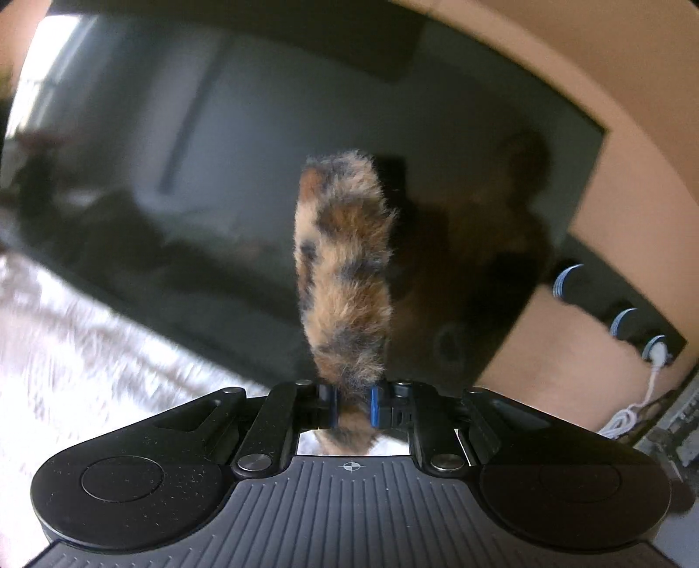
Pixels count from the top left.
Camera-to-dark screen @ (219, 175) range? 26.1 cm
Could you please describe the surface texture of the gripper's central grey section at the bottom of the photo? Parallel raised ridges
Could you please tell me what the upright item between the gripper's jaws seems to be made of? It seems to be made of soft fur or a fur-like fabric.
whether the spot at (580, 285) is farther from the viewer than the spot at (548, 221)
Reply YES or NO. YES
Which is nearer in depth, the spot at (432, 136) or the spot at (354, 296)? the spot at (354, 296)
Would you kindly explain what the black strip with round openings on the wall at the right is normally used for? It is normally used for plugging in electrical devices to give them power.
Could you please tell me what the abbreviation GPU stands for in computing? Graphics processing unit
